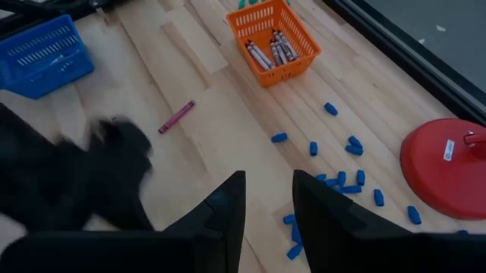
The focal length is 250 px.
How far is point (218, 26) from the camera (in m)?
0.51
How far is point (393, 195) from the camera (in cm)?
35.2
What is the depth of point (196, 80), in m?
0.46
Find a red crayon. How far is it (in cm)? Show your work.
Pixel: (190, 105)
Edge pixels: (159, 133), (193, 101)
Apparent size = √((193 - 159)² + (133 - 101)²) = 47 px
Real size ≈ 7.9 cm
Distance from the camera = focal length · real size / apparent size = 250 · 7.9 / 47 = 42.0 cm
